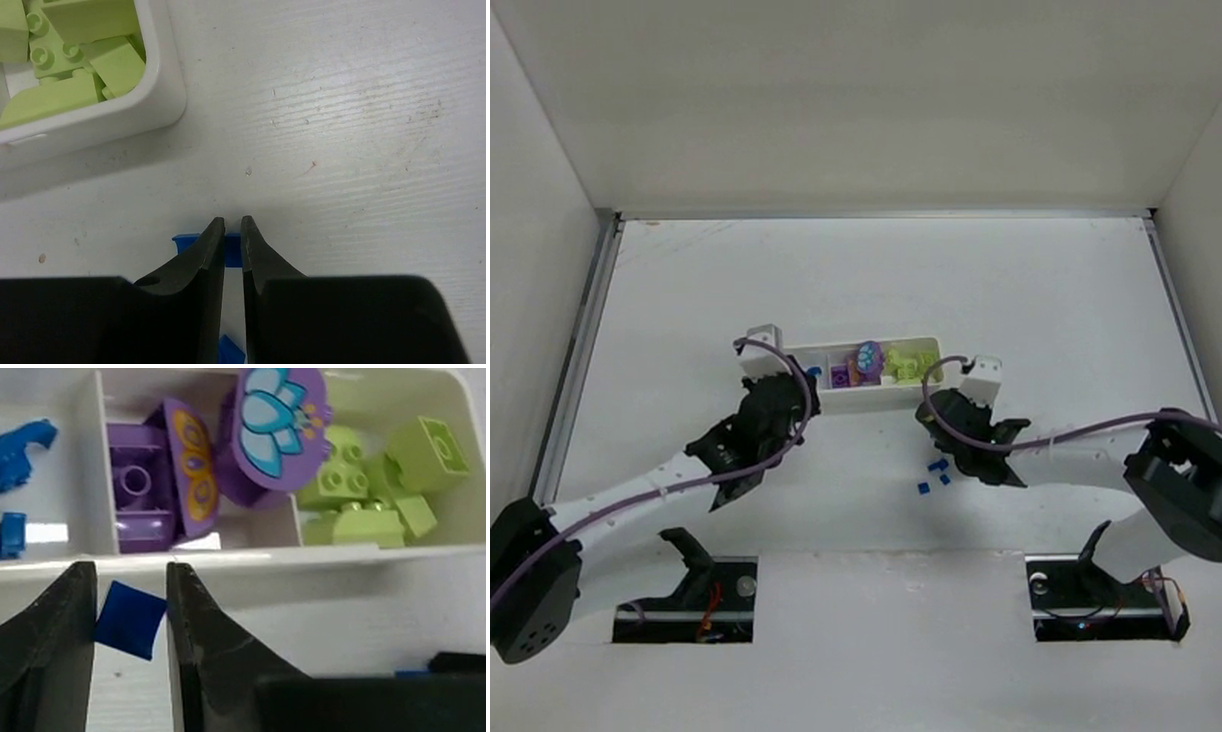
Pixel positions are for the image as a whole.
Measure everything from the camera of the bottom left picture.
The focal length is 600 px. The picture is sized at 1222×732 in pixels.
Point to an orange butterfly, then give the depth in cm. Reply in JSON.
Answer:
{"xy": [191, 464], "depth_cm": 25.5}

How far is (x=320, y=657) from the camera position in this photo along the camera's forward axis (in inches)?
12.30

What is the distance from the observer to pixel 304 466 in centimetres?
24.2

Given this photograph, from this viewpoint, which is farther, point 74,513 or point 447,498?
point 447,498

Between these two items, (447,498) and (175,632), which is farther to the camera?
(447,498)

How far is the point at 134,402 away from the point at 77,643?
0.193 meters

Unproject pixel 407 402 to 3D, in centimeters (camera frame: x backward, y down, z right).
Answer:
(-33.3, -8.1, 8.9)

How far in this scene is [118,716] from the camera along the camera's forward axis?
256 millimetres

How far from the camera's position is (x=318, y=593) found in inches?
12.61

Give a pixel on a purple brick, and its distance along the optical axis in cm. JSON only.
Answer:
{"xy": [141, 490], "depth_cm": 25.6}

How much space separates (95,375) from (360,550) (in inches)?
5.22

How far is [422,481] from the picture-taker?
1.018 feet

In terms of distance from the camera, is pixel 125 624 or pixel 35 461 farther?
pixel 35 461

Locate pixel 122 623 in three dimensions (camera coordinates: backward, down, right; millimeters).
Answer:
(-134, 16, -27)

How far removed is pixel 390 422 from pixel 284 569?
0.347 ft

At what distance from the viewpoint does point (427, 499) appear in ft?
1.095

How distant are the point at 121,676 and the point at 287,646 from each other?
0.087 meters

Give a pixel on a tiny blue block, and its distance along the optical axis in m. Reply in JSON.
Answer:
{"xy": [1, 539], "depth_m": 0.228}

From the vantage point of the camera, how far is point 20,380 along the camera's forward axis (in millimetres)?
235

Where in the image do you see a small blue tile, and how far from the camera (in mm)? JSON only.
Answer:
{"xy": [128, 620], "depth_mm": 134}

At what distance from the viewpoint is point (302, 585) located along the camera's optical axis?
31.7 centimetres
